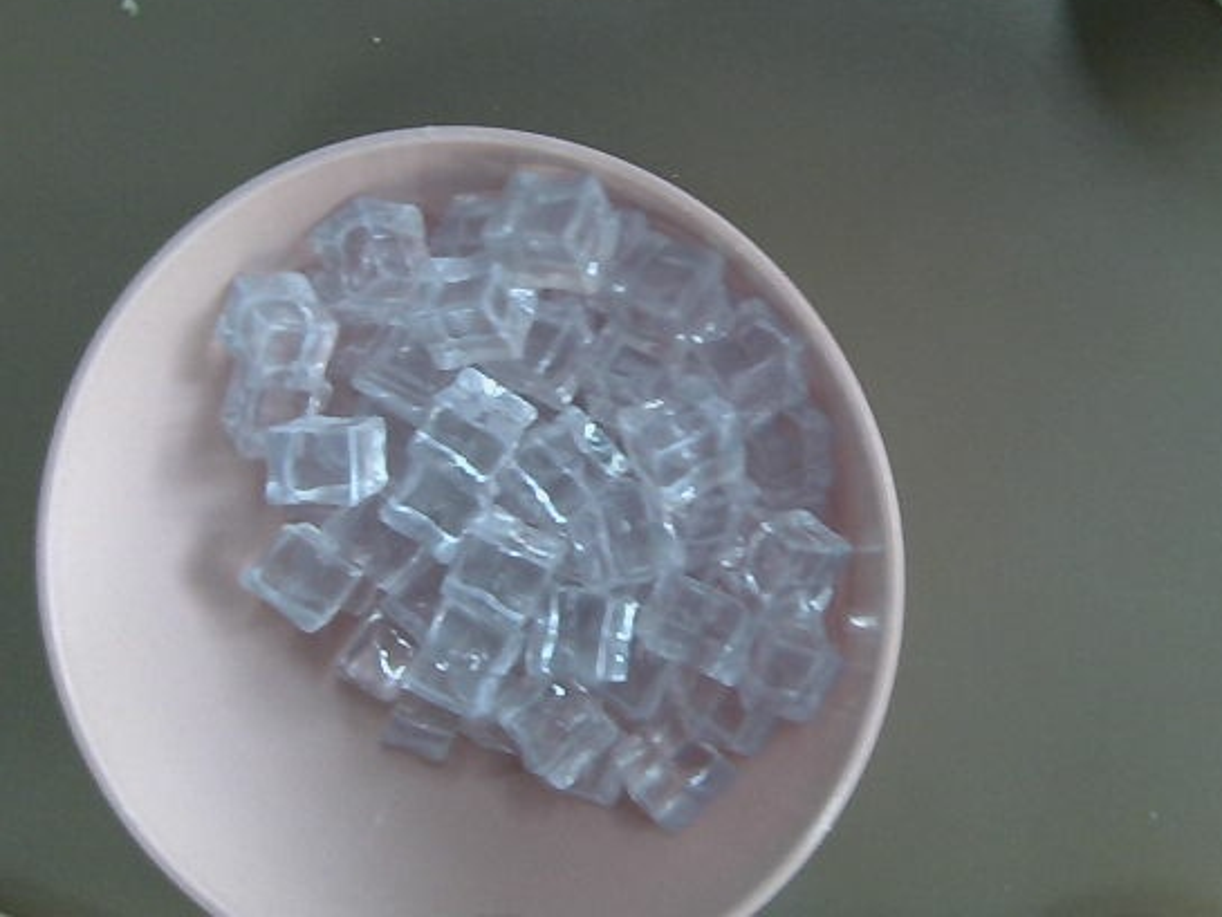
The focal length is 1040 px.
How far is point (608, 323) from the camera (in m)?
0.26
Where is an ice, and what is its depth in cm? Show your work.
Position in the image: (326, 458)
Opposite edges: (326, 418), (326, 503)
Size in pixels = 503 - 418 = 85 px
True size: about 2.3 cm
Depth = focal length * true size / size in pixels = 1040 * 2.3 / 85 = 28.1 cm
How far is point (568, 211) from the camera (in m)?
0.24
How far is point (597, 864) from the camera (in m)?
0.29
